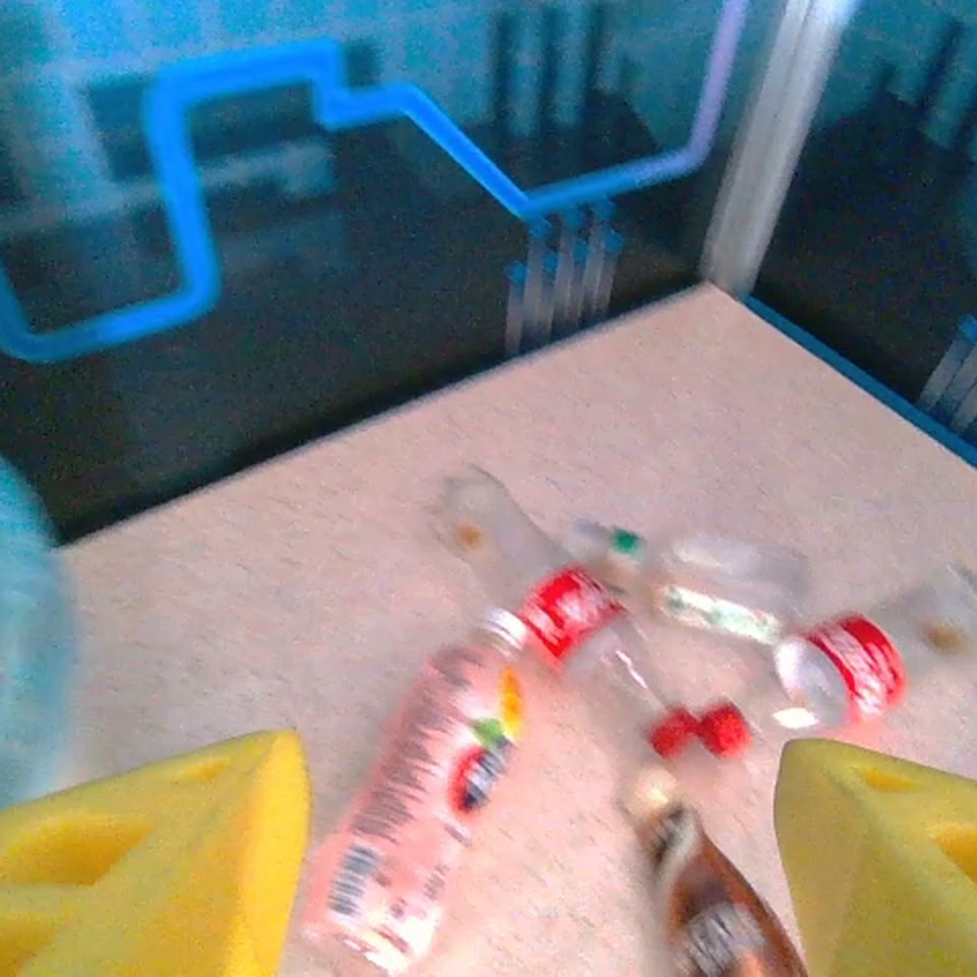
Relative to the pink bottle near (426, 786), the gripper is on the right.
Measured along the camera's axes, the move that sends the pink bottle near (426, 786) to where the brown bottle near (717, 933) is comes to 145 millimetres to the right, 60 millimetres down and 32 millimetres back.
